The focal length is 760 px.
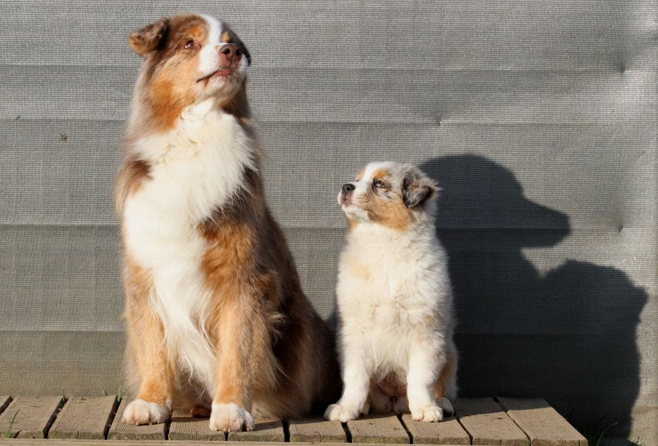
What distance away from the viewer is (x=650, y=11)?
4.28m

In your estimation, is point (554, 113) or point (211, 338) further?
point (554, 113)

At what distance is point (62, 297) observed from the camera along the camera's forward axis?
426 centimetres

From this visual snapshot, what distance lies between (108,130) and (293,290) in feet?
4.85

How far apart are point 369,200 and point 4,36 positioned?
89.0 inches

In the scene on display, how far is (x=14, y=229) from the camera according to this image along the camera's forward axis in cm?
423

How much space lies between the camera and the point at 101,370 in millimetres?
4305

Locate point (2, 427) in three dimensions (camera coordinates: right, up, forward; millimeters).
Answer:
(-1453, -909, 3406)

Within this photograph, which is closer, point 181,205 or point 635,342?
point 181,205

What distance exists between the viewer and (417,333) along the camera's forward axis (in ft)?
11.3

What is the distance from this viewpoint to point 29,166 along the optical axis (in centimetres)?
423

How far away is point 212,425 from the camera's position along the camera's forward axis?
3.16 metres

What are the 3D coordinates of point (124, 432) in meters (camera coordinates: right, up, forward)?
(-0.84, -0.86, 3.14)

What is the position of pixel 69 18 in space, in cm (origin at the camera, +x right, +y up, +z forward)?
(-144, 113, 423)

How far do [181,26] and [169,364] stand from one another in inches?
58.5

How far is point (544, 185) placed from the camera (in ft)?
14.3

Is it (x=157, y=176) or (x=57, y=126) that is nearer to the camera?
(x=157, y=176)

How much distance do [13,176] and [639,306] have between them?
359 cm

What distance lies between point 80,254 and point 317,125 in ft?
4.95

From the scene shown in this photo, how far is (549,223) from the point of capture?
4.37 metres

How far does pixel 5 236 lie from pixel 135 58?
1.22 meters
